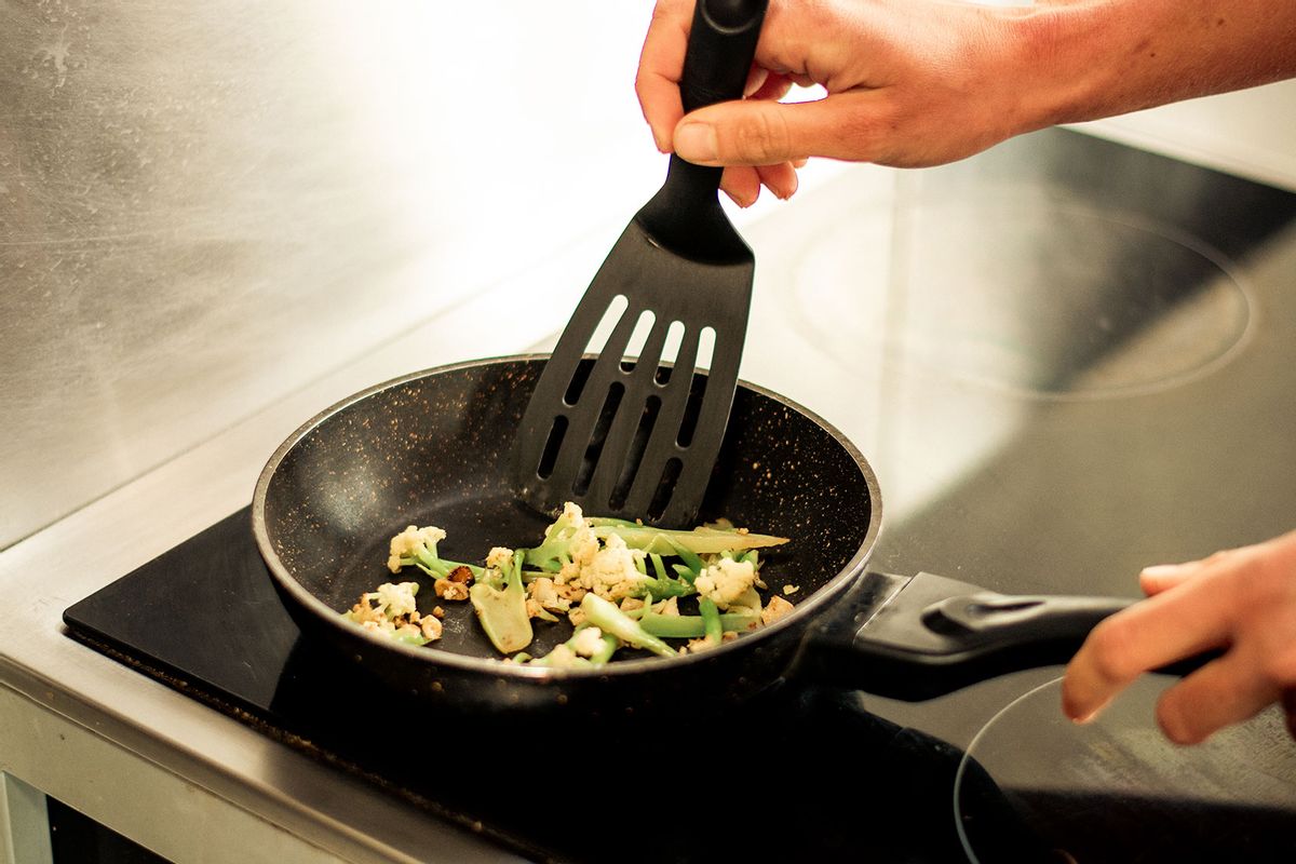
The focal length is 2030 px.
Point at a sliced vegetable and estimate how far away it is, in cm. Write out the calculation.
Position in the image: (503, 609)
Edges: (508, 653), (513, 553)
Size in pixels = sqrt((513 - 508)^2 + (653 - 553)^2) = 100 px
True size: about 4.0 cm
Depth = focal length * true size / size in pixels = 2030 * 4.0 / 100 = 81.2 cm
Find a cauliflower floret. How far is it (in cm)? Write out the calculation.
Position in the image: (394, 612)
Edges: (356, 602), (441, 629)
Size in pixels = sqrt((441 - 356)^2 + (629 - 602)^2) = 89 px
True size: about 3.5 cm
Depth = focal length * true size / size in pixels = 2030 * 3.5 / 89 = 79.8 cm
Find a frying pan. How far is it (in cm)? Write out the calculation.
Position in the image: (751, 485)
Edges: (258, 498), (1120, 608)
Size in pixels = sqrt((1120 - 258)^2 + (608 - 498)^2) = 869 px
True size: about 35.9 cm
Depth = focal length * true size / size in pixels = 2030 * 35.9 / 869 = 83.9 cm
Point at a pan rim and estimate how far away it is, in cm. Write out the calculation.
Position in the image: (521, 669)
Edges: (257, 544), (863, 565)
Size in pixels = sqrt((863 - 257)^2 + (565 - 544)^2) = 606 px
True size: about 21.7 cm
Depth = focal length * true size / size in pixels = 2030 * 21.7 / 606 = 72.7 cm
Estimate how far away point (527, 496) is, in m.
0.886
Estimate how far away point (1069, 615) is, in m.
0.725
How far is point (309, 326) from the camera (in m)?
0.972
